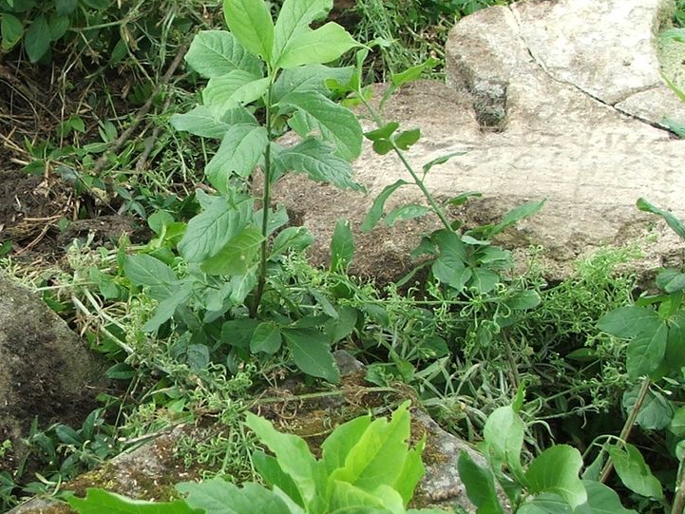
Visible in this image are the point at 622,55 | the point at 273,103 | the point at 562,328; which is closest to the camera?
the point at 273,103

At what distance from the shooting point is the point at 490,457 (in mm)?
1834

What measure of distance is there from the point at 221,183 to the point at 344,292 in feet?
1.72

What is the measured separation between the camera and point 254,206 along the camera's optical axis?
7.86 feet

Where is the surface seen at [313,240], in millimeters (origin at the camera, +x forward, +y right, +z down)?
(2521, -61, -35)

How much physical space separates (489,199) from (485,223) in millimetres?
58

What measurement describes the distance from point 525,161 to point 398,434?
142cm

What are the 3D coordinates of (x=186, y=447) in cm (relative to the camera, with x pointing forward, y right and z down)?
(210, -28, 33)

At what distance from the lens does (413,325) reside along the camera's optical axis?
7.96 feet

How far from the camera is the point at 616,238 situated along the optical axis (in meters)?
2.60

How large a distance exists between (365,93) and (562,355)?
713 millimetres

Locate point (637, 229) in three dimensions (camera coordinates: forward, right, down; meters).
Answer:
(2.61, 0.62, -0.06)

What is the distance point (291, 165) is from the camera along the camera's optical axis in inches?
79.0

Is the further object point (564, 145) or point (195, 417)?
point (564, 145)

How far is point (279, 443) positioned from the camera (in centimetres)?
141

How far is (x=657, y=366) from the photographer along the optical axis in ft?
7.20

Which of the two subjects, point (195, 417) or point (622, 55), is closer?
point (195, 417)

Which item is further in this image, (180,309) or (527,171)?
(527,171)

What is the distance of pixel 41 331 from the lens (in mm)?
2406

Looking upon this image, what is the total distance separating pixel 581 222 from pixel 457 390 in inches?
19.0

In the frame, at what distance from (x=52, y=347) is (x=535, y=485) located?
105 cm

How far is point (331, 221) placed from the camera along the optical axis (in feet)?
8.83

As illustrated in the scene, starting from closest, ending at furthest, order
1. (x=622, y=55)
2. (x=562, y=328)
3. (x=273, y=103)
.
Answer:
1. (x=273, y=103)
2. (x=562, y=328)
3. (x=622, y=55)
